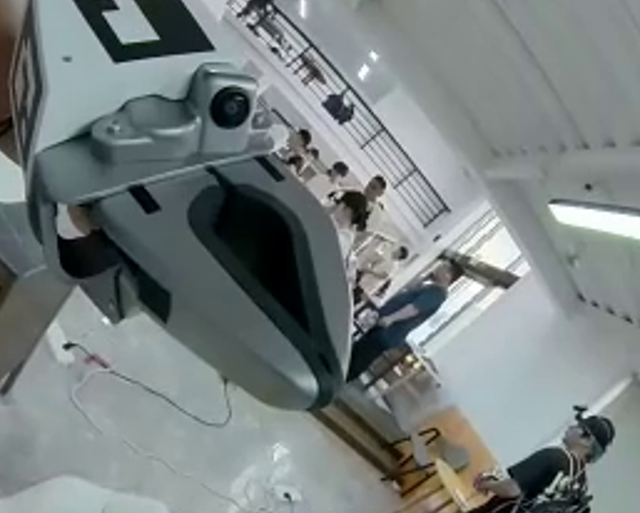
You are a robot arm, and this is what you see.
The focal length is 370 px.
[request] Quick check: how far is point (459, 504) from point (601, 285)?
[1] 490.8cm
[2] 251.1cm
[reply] [2] 251.1cm
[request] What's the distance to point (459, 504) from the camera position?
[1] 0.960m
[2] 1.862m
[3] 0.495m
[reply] [2] 1.862m
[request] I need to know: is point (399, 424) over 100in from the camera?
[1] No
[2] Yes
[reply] [2] Yes
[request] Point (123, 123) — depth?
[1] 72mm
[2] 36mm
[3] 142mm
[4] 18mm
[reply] [3] 142mm
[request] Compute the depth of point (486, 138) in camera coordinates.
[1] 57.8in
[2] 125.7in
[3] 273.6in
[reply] [2] 125.7in
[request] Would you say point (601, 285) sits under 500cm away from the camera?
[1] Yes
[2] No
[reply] [1] Yes
